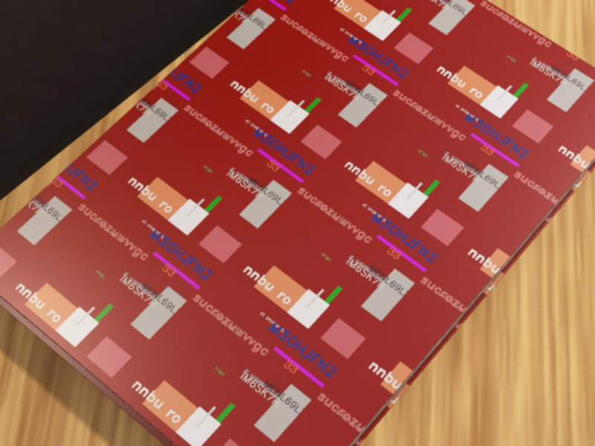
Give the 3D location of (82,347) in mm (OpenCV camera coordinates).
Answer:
(-69, 40, 388)

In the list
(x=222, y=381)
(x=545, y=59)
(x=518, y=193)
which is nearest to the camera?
(x=222, y=381)

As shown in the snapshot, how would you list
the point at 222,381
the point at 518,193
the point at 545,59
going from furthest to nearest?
the point at 545,59 > the point at 518,193 > the point at 222,381

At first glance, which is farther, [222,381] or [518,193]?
[518,193]

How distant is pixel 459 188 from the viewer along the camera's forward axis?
0.416 metres

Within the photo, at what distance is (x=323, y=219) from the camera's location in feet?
1.345

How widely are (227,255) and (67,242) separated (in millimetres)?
54

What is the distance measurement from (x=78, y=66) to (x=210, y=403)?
125 mm

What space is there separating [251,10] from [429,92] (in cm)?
7.5

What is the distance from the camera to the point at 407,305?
39.5 centimetres

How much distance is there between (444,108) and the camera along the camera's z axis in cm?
43.1

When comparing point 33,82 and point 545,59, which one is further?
point 545,59

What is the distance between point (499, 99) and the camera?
1.421 feet

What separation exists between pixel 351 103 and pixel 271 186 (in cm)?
4.5

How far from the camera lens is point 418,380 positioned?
1.303ft

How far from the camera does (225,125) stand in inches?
16.87

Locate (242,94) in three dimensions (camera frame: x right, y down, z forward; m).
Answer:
(-0.020, -0.046, 0.435)

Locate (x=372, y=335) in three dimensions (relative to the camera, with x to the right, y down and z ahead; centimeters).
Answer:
(2.4, 3.6, 39.0)

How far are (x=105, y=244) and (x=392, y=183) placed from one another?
0.099m

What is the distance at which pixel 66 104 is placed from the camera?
16.65 inches

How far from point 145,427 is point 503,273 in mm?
131

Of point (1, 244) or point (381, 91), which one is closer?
point (1, 244)

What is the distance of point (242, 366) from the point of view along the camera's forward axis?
0.385 metres
